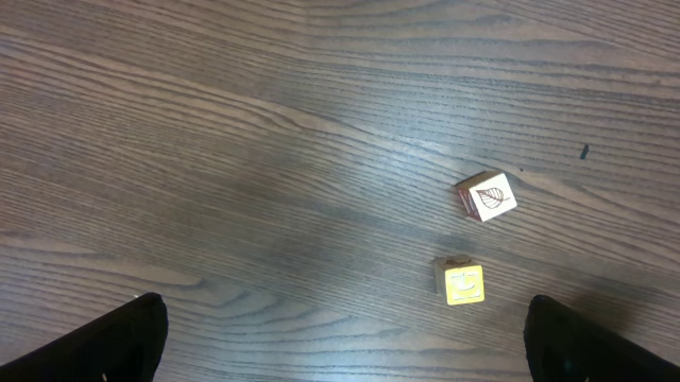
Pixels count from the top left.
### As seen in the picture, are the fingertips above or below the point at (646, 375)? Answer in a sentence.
The fingertips appear above the point at (646, 375) in the picture.

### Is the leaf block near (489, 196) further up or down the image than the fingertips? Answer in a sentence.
The leaf block near (489, 196) is further up in the image.

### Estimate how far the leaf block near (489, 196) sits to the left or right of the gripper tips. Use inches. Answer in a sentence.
Lining my fingers up with the leaf block near (489, 196) takes a sideways move of 4.6 in to the right.

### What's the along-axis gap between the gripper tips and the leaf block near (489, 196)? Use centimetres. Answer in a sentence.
The along-axis distance from the fingertips to the leaf block near (489, 196) works out to 17.0 cm.

